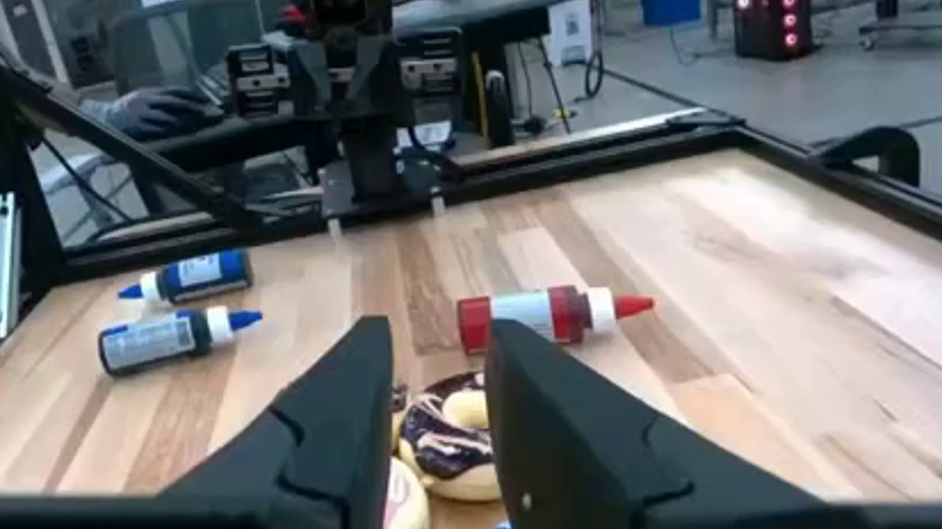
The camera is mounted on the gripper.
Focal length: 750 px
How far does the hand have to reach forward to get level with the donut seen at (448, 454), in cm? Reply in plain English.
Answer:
19.4 cm more.
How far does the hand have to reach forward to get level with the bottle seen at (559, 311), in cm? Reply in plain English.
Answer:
31.4 cm more.
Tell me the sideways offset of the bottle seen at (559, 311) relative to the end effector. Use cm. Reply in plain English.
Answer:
That's 10.5 cm to the right.
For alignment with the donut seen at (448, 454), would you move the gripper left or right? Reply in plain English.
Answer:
Pretty sure it's right.
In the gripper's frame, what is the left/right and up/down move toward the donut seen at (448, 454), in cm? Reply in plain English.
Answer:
It's 2.5 cm to the right and 17.0 cm down.
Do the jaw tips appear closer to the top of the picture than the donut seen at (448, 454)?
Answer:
Yes.
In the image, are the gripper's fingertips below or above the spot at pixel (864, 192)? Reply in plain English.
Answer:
In the image, the gripper's fingertips are below the spot at pixel (864, 192).
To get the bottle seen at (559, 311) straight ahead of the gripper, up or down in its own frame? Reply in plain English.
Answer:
You'd move down.
